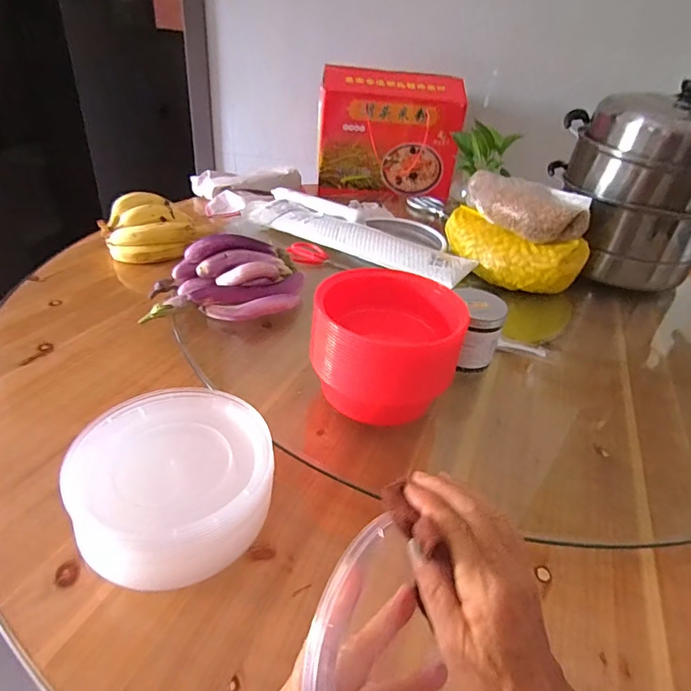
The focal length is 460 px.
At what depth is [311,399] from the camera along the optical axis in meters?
0.608

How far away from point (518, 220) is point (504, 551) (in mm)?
643

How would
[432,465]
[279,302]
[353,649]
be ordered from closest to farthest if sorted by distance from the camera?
1. [353,649]
2. [432,465]
3. [279,302]

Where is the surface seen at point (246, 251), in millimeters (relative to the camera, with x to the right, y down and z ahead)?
(-158, -150, 742)

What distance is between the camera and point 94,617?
37.9 centimetres

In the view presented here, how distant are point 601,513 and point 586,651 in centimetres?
15.5

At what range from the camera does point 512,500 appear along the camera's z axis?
50.5 cm

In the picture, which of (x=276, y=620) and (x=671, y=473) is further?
(x=671, y=473)

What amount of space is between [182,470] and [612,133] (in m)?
0.918

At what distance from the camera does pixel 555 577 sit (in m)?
0.439

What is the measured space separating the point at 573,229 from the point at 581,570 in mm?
549

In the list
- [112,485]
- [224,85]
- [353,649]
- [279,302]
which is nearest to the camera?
[353,649]

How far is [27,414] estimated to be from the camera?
0.551m

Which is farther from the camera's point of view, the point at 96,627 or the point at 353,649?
the point at 96,627

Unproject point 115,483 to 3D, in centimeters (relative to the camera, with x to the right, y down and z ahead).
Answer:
(-20.1, 12.1, 40.6)

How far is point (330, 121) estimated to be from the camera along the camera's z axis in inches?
48.60

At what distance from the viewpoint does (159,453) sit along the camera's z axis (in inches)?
17.31

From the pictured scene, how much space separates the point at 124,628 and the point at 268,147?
58.32 inches

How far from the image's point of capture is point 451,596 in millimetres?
264

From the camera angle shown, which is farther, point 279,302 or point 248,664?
point 279,302

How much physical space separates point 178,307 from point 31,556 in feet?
1.177

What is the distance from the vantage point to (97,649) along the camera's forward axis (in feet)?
1.175

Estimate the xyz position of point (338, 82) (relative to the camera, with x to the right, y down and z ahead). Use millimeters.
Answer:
(-18, -677, 1196)
